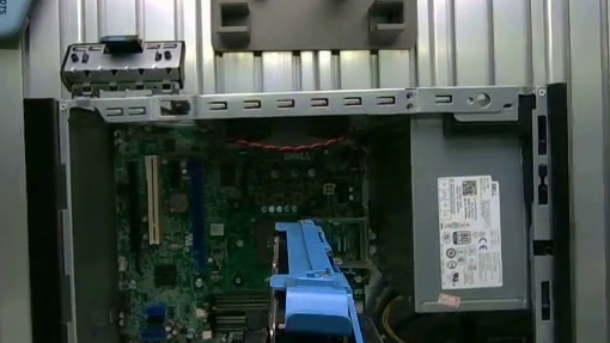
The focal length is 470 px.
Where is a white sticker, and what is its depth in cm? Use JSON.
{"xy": [469, 198], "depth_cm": 32.5}
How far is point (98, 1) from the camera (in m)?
0.483
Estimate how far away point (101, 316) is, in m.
0.396
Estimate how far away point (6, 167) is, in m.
0.483
